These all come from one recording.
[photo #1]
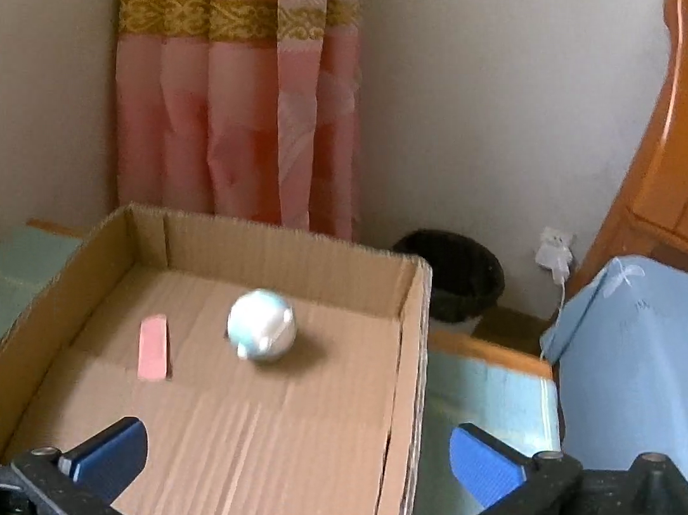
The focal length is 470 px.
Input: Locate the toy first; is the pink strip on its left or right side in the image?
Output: Left
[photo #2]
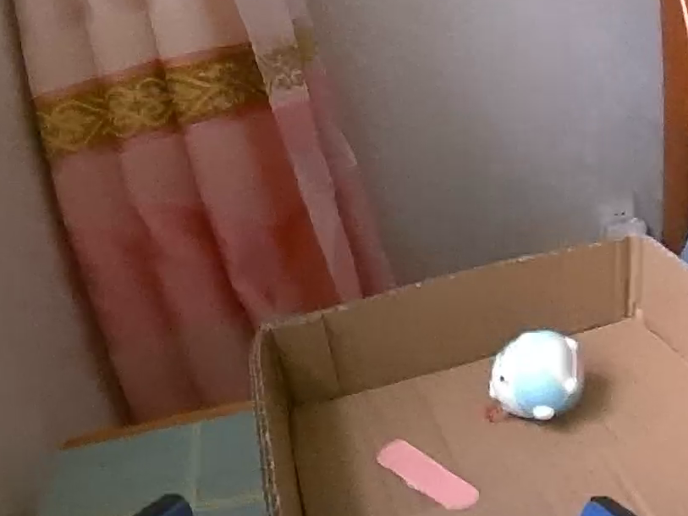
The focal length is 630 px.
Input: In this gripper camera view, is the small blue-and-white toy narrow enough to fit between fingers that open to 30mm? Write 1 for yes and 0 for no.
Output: 0
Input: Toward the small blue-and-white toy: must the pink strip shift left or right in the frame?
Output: Right
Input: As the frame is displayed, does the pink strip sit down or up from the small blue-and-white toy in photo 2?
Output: Down
